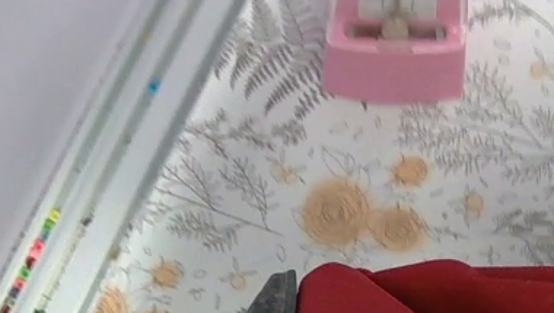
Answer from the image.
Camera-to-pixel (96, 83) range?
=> 48.6 cm.
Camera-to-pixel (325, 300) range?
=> 12.0 cm.
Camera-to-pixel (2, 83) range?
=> 40.0 cm.
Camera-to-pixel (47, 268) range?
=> 45.2 cm.
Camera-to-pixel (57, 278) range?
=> 44.4 cm.
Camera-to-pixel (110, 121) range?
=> 46.9 cm.
